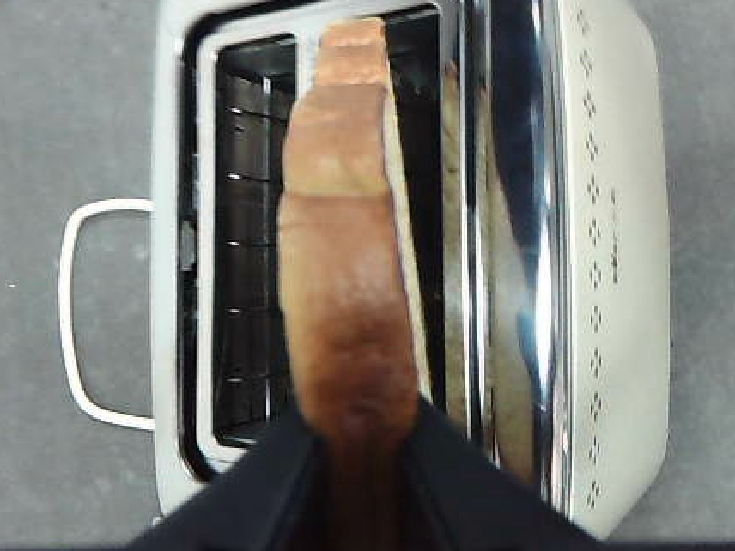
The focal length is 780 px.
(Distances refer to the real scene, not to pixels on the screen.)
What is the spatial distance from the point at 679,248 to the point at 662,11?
0.367ft

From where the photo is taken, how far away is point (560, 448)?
21.5cm

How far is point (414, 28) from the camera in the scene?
0.773ft

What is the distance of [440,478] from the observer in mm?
94

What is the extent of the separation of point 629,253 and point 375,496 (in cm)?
19.6

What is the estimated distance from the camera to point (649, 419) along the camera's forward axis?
1.017 feet

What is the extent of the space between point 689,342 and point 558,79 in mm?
193

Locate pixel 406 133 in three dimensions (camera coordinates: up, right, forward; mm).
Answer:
(44, 12, 240)

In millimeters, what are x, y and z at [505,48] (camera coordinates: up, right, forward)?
(63, 38, 215)

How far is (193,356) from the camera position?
0.917ft

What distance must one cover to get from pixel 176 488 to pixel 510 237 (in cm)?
15.2

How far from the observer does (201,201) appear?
0.28 metres

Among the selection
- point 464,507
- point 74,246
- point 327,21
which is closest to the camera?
point 464,507

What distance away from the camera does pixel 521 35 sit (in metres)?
0.21

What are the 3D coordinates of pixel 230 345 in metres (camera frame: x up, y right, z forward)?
(-0.025, -0.049, 0.283)

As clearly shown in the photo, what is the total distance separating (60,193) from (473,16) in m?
0.45

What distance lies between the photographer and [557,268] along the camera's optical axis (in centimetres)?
21.3

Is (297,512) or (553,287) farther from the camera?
(553,287)

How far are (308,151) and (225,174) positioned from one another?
0.18 metres

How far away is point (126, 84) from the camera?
54.6cm

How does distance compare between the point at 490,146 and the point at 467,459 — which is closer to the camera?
the point at 467,459

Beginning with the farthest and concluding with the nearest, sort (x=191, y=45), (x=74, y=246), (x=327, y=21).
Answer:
(x=74, y=246) > (x=191, y=45) > (x=327, y=21)

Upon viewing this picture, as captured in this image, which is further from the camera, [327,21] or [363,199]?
[327,21]
